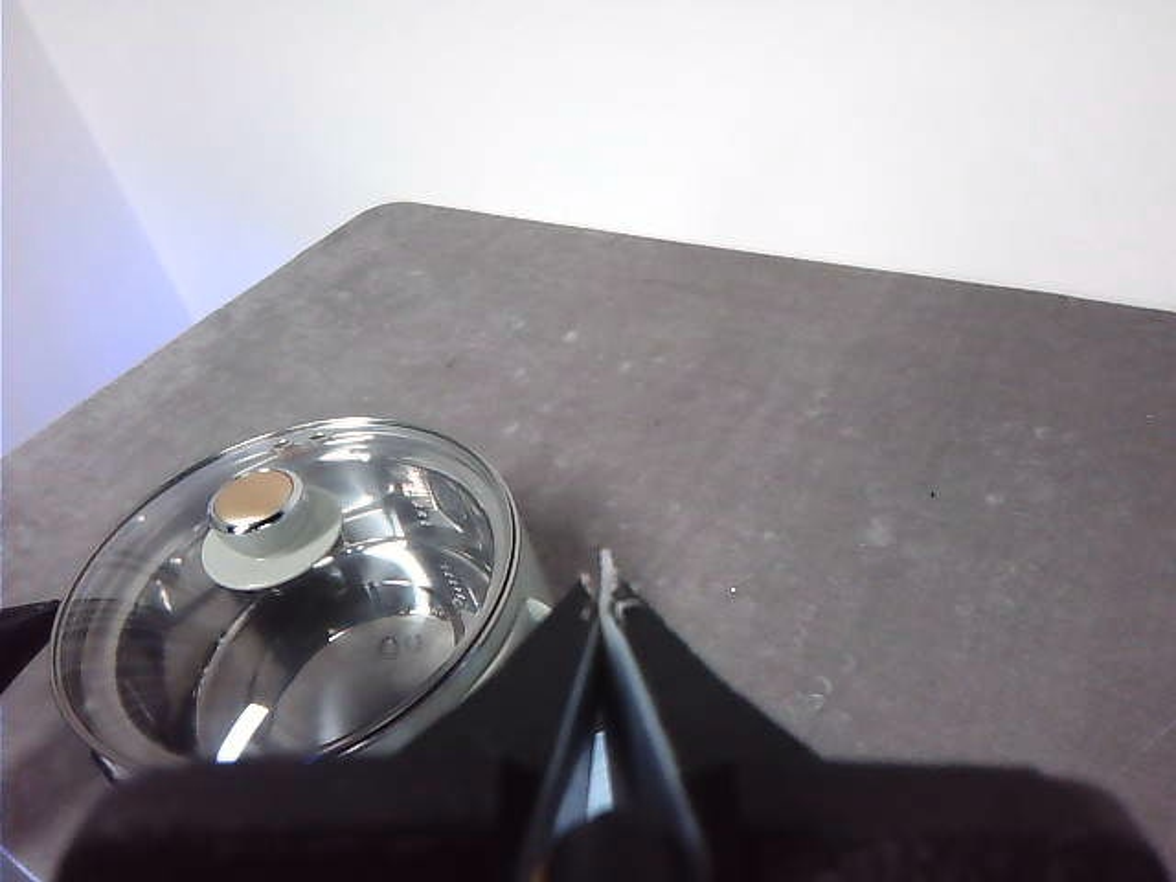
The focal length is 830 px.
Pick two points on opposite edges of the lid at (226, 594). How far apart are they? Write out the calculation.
Real size ≈ 24.1 cm
Opposite edges: (63, 607), (512, 573)
Size in the image = √((512 − 63)² + (607 − 573)²) = 450 px
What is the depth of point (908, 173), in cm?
75.9
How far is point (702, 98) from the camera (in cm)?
81.6
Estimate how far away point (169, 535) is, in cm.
47.9
